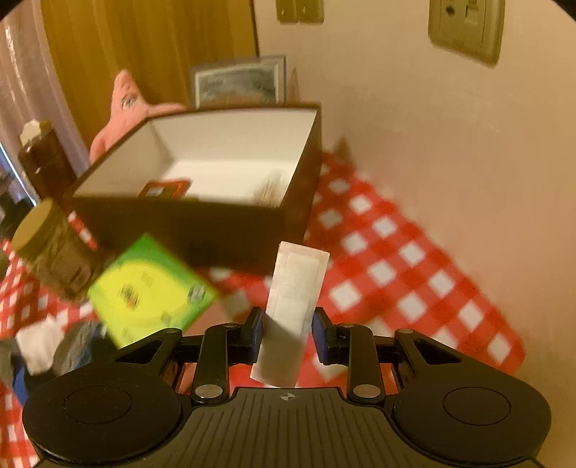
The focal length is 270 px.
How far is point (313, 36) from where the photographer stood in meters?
0.364

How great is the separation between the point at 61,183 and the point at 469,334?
75.8 centimetres

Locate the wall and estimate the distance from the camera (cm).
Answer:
(450, 144), 24.7 cm

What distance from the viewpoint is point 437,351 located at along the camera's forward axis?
7.9 cm

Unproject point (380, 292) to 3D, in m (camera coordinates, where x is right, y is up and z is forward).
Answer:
(0.106, -0.050, 0.292)

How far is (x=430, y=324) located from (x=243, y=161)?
1.350ft

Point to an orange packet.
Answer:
(164, 189)

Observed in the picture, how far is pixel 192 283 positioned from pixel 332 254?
0.178m

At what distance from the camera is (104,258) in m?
0.363

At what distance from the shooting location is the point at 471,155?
22.7 cm

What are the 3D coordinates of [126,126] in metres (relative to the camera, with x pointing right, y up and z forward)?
(-0.324, 0.244, 0.430)

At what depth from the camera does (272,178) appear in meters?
0.441

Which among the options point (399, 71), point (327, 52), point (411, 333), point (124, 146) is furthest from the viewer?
point (124, 146)

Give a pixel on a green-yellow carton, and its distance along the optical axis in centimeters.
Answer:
[151, 288], 21.9 centimeters

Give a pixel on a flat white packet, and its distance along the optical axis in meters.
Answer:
[293, 288], 0.147 meters

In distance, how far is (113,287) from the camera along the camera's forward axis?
0.736 ft

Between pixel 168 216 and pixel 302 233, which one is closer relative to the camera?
pixel 168 216

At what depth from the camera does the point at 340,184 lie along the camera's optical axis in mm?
422

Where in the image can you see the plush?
(124, 108)

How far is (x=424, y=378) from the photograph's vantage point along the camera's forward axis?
0.203 feet

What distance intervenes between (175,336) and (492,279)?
1.082 ft

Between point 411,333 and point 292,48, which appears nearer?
point 411,333
